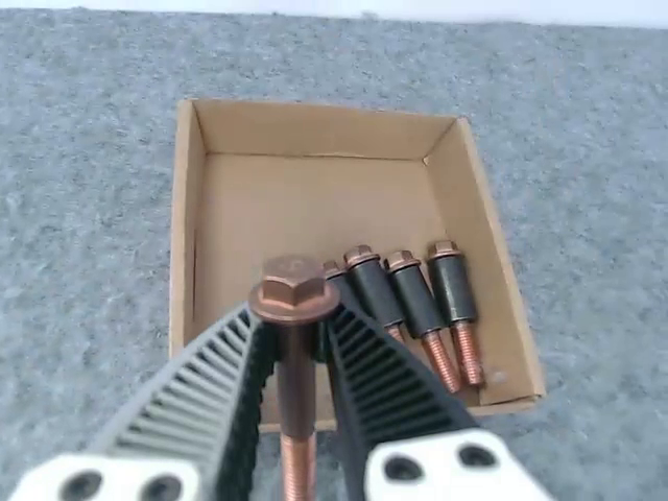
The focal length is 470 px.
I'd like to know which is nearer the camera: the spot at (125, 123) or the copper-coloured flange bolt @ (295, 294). The copper-coloured flange bolt @ (295, 294)
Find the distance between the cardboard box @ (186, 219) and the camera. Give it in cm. 20 centimetres
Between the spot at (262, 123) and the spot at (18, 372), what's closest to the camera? The spot at (18, 372)
